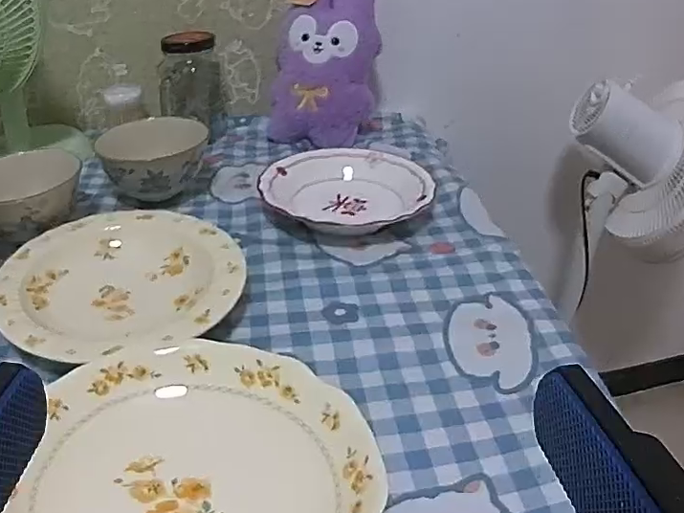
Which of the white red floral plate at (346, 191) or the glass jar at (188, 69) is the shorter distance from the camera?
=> The white red floral plate
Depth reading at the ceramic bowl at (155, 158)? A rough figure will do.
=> 0.56 meters
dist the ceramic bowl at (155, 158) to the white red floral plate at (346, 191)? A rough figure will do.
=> 0.20 meters
